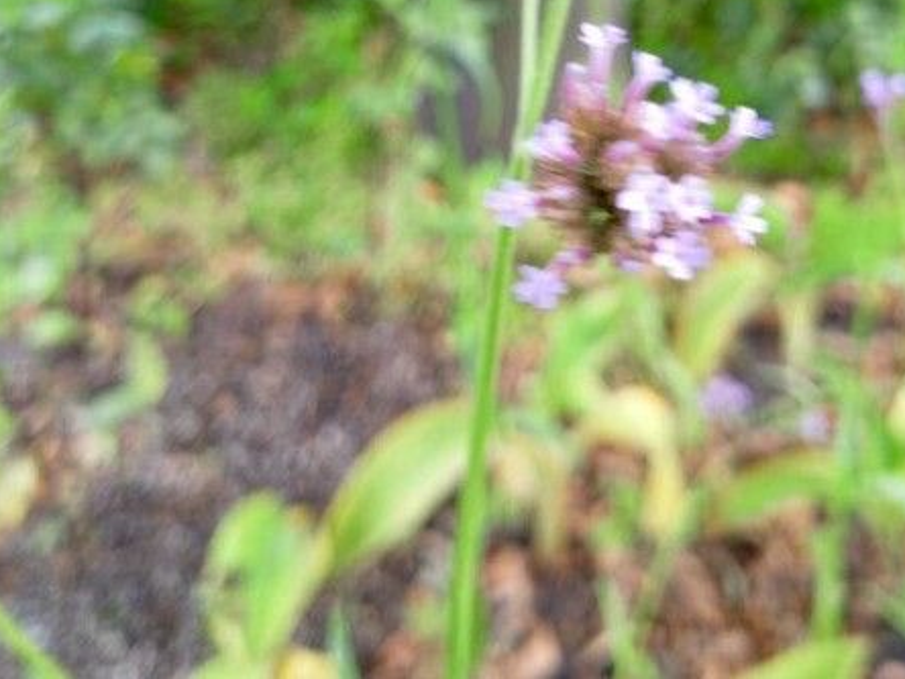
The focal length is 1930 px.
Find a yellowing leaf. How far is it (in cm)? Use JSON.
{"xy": [649, 439], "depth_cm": 54.7}
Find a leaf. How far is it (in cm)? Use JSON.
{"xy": [396, 484], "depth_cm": 52.0}
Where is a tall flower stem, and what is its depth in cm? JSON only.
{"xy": [506, 239], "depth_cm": 35.8}
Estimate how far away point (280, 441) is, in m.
0.571
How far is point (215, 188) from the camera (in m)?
0.663
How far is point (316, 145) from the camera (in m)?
0.671
